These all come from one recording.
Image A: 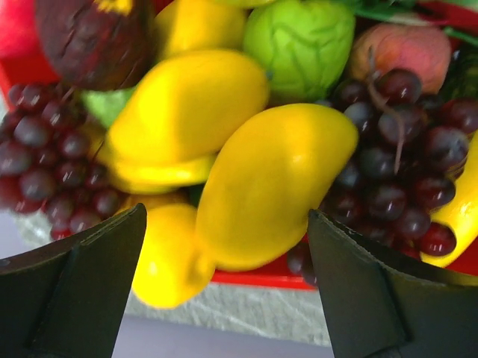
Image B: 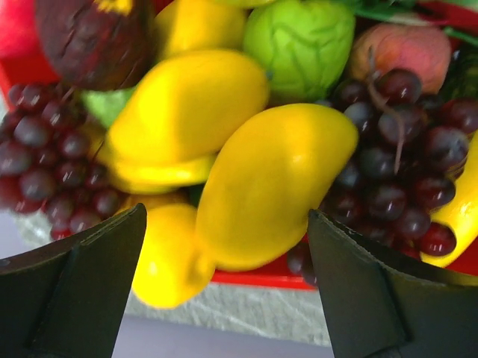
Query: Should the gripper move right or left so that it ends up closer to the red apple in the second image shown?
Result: Left.
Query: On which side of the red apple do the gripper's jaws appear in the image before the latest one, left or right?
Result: Right.
